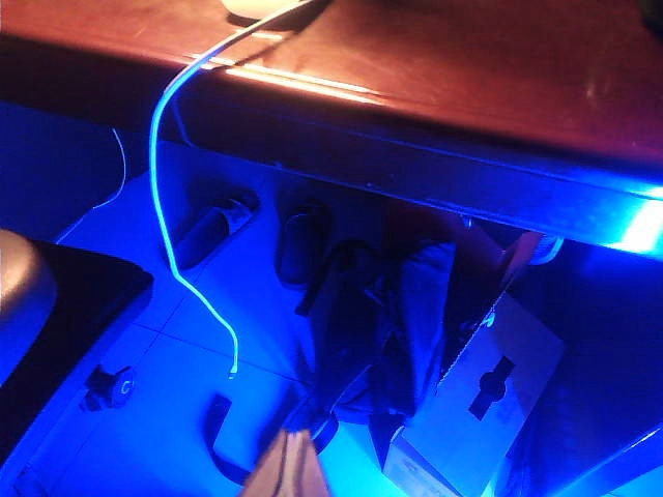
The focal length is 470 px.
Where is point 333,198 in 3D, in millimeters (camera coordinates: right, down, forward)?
(-20, -139, 1262)

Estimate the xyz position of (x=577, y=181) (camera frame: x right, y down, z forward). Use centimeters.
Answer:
(12.1, -3.5, 24.1)

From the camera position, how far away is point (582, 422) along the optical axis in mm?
659

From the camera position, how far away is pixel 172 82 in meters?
0.276

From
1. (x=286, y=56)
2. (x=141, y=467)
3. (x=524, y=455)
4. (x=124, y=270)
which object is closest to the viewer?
(x=286, y=56)

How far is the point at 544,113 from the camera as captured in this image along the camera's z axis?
250 millimetres

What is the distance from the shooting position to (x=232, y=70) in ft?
0.903

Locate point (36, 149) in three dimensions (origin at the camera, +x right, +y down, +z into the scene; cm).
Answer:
(-65.1, -21.5, 101.3)

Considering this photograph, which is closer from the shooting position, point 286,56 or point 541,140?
point 541,140

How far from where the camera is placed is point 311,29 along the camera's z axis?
30.4 cm

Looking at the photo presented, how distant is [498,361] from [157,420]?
0.648m

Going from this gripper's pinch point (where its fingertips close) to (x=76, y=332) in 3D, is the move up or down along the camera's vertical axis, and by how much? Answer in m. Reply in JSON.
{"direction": "down", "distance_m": 0.038}

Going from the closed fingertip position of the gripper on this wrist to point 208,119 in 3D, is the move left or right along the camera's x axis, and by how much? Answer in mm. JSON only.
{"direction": "left", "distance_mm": 74}

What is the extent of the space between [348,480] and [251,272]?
0.507 m

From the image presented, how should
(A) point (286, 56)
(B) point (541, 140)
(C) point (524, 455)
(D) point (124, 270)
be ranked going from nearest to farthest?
(B) point (541, 140) < (A) point (286, 56) < (D) point (124, 270) < (C) point (524, 455)

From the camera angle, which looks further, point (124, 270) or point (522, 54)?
point (124, 270)

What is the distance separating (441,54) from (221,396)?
83.5 cm

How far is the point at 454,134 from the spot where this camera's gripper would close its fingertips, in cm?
19.5

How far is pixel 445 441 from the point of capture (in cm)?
68.9

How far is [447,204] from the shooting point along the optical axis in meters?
0.281

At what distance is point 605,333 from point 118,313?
0.668m

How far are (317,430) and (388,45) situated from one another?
0.732 metres

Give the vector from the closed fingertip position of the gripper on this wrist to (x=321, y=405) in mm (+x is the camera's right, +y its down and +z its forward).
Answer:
(-26, 253, 784)

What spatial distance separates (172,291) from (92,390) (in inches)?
22.95

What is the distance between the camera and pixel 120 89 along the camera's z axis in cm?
30.2

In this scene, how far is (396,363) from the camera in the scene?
666 millimetres
